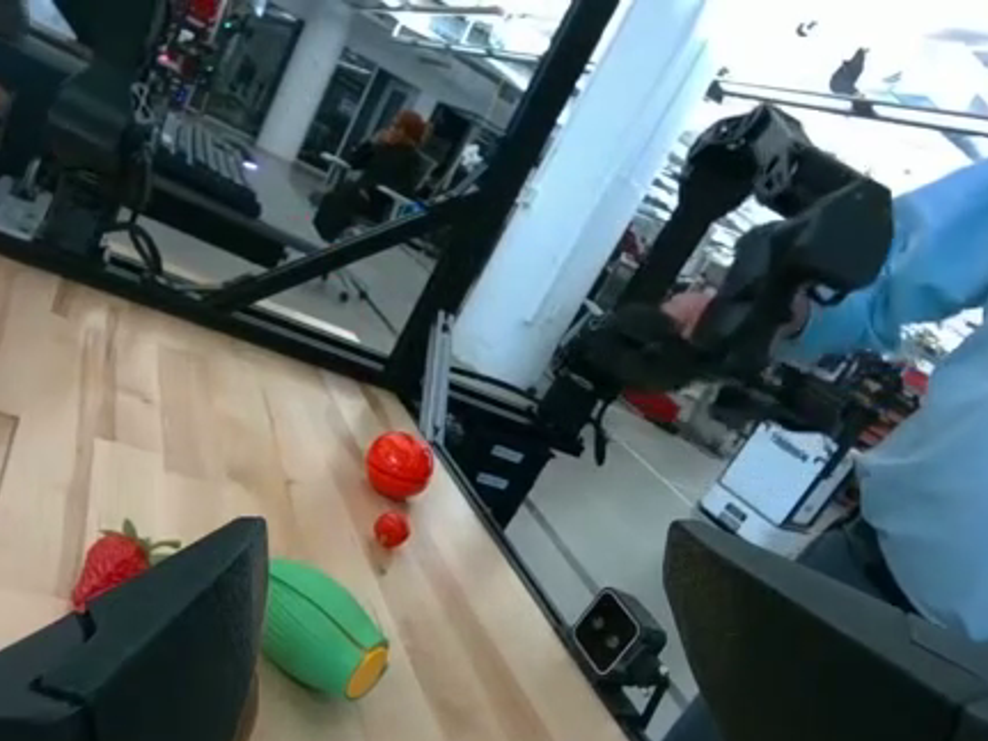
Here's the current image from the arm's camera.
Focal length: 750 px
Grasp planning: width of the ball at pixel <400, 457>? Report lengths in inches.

It measures about 2.1 inches.

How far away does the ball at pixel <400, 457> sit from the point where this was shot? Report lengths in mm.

Its depth is about 594 millimetres.

